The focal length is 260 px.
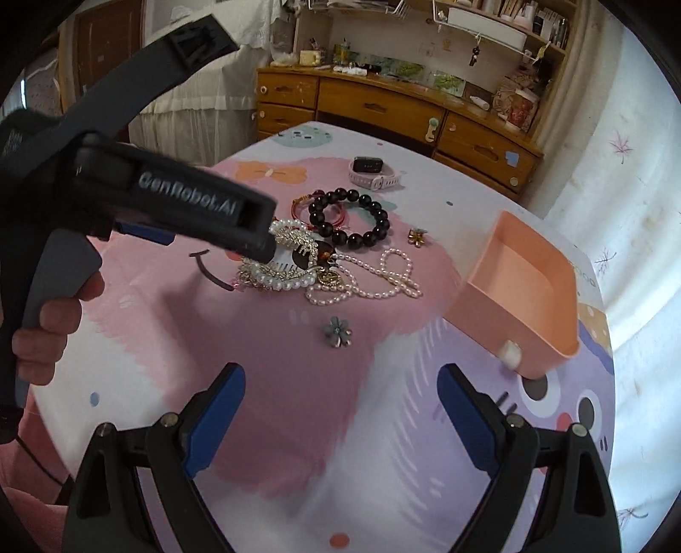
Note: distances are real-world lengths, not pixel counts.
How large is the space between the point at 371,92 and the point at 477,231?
742mm

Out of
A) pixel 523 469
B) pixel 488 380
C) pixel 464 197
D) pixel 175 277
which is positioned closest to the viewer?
pixel 523 469

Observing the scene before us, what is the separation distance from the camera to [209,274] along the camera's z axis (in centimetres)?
21.3

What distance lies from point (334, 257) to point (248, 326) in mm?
101

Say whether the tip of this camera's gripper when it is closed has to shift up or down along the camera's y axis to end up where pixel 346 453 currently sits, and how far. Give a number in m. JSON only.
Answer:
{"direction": "down", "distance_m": 0.067}

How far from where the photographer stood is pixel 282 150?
0.369 meters

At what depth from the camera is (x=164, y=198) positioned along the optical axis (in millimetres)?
68

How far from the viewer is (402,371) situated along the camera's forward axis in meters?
0.184

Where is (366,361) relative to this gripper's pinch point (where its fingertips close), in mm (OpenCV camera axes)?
(17, 13, 57)

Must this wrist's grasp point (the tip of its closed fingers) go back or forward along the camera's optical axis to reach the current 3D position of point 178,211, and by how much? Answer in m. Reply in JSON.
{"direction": "back", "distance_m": 0.056}

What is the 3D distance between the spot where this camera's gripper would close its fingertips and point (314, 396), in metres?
0.053

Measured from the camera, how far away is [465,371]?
189mm

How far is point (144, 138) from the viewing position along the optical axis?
1264mm

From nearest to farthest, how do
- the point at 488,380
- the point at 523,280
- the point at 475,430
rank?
1. the point at 475,430
2. the point at 488,380
3. the point at 523,280

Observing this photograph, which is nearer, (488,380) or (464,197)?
(488,380)

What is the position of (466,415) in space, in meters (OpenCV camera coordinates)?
(0.047, 0.046, 0.082)

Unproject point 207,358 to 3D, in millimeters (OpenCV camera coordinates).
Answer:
(-99, 48, 170)

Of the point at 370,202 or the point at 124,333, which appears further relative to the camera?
the point at 370,202

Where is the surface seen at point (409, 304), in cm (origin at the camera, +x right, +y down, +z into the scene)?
(5.9, 1.0, 22.1)

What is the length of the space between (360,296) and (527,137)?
3.348 ft

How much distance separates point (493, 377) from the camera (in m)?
0.187

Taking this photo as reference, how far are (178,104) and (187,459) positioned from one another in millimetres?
1668

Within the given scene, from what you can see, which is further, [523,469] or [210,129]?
[210,129]

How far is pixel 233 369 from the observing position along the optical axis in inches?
3.94

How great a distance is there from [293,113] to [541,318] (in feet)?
3.695

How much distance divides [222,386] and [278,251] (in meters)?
0.168

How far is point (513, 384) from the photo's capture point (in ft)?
0.605
